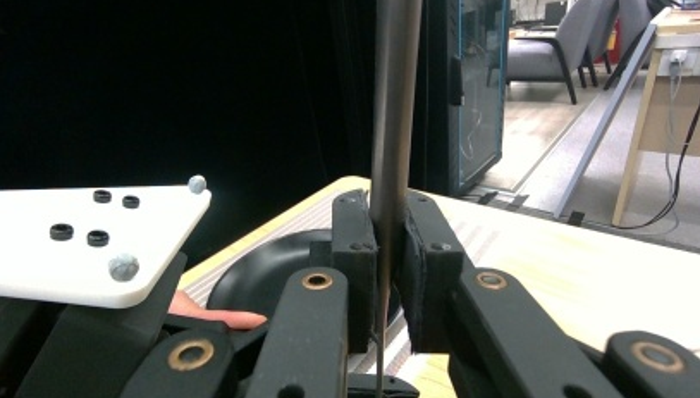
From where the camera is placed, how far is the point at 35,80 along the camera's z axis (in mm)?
859

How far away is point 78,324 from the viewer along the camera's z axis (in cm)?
7.7

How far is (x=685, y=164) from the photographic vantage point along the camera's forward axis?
187.8 centimetres

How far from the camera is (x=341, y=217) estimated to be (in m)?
0.092

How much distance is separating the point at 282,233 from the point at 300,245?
8.1 centimetres

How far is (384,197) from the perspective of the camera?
0.089 meters

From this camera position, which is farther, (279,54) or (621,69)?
(621,69)

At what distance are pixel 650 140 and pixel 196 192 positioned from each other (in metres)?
1.652

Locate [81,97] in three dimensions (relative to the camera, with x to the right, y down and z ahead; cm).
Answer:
(-67.3, -25.5, 92.9)

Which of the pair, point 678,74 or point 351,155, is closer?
point 678,74

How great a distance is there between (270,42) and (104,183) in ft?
2.257

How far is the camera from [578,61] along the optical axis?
2.999m

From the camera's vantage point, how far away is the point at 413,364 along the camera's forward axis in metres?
0.326

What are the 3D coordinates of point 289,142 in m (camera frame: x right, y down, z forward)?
(-0.232, -0.219, 1.445)

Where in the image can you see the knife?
(392, 123)

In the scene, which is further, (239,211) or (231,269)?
(239,211)

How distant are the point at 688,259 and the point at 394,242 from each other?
0.465 metres

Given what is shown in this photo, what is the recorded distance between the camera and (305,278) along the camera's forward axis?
0.236ft
